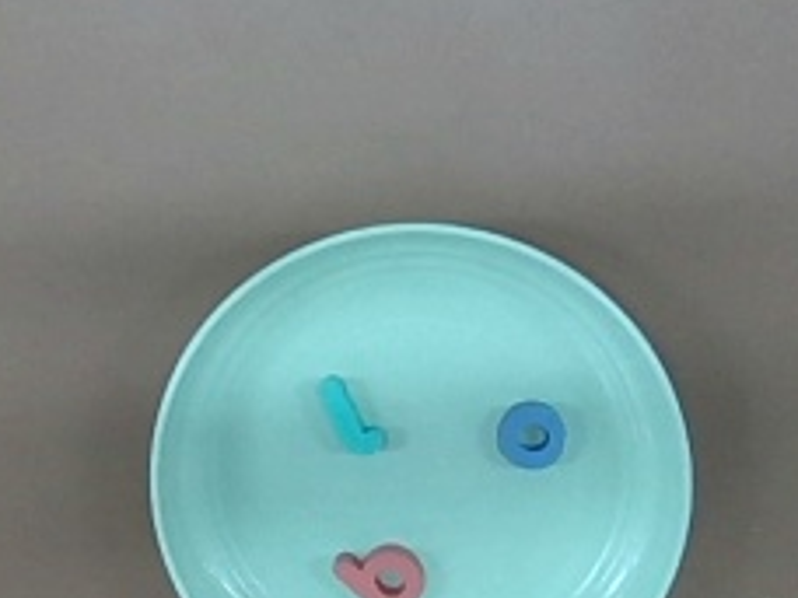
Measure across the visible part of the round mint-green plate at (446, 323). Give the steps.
Actual size ≈ 19.7 cm
Edges: (152, 482), (691, 482)
Size in pixels = 691 − 152 = 539 px
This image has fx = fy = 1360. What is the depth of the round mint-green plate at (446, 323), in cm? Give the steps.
Depth = focal length × actual size / size in pixels = 1360 × 19.7 / 539 = 49.7 cm
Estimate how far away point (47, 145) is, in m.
0.52
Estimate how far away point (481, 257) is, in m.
0.49
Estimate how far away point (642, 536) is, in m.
0.50
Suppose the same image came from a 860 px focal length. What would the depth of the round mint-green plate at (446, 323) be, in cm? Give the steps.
Depth = focal length × actual size / size in pixels = 860 × 19.7 / 539 = 31.4 cm
